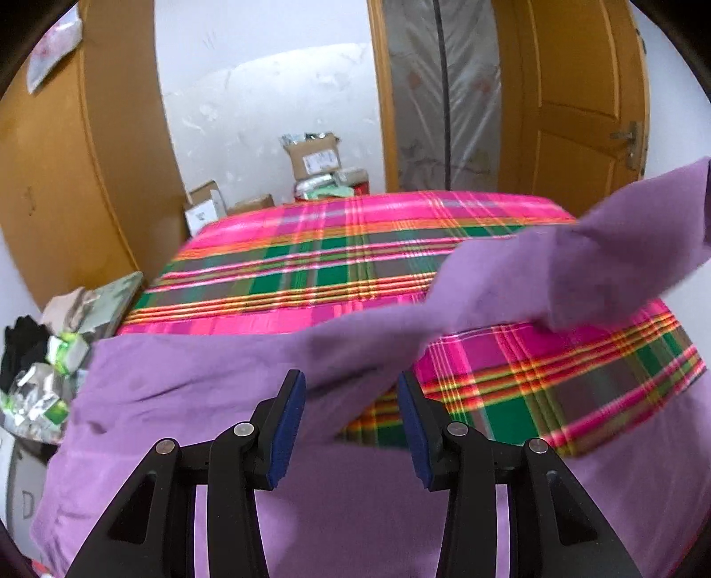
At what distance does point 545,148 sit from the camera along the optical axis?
36.95 inches

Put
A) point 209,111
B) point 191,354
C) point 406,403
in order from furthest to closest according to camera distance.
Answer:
point 209,111 > point 191,354 > point 406,403

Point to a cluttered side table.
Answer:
[40,360]

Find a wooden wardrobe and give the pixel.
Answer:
(58,178)

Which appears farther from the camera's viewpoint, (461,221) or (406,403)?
(461,221)

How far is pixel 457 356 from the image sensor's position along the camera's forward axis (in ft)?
0.677

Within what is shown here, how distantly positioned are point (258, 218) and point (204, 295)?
8.73 inches

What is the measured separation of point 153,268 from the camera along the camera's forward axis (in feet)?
2.592

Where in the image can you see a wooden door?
(582, 102)

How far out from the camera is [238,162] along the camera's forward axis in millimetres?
1034

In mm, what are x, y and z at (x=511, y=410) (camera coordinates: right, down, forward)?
(112, 74, 163)

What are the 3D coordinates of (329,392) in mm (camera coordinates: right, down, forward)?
(-17, 57, 175)

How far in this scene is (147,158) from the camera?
28.36 inches

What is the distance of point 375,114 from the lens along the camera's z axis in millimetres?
988

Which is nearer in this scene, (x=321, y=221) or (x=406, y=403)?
(x=406, y=403)

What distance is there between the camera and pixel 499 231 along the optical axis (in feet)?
1.184

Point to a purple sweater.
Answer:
(187, 391)

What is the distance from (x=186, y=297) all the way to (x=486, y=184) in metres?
1.809

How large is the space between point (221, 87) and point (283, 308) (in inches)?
46.55

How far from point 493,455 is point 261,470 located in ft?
0.225

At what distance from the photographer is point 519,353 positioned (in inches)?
7.80
